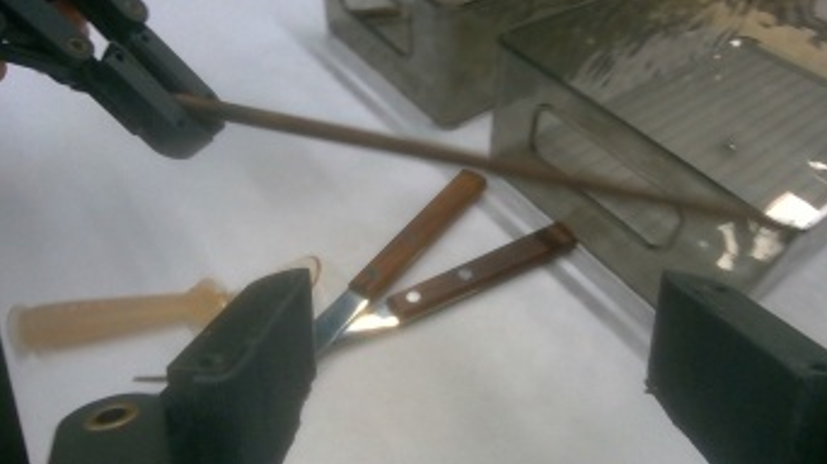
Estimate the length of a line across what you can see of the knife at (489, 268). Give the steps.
Actual span ≈ 11.7 cm
Endpoints: (347, 332), (571, 233)
Span in pixels = sqrt((571 - 347)^2 + (332 - 233)^2) = 245 px
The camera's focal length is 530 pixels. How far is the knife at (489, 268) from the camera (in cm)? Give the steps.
Depth = focal length * actual span / span in pixels = 530 * 11.7 / 245 = 25.3 cm
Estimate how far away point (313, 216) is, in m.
0.275
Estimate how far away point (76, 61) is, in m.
0.166
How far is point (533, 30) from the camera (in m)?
0.254
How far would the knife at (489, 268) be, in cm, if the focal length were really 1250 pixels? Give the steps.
Depth = focal length * actual span / span in pixels = 1250 * 11.7 / 245 = 59.7 cm
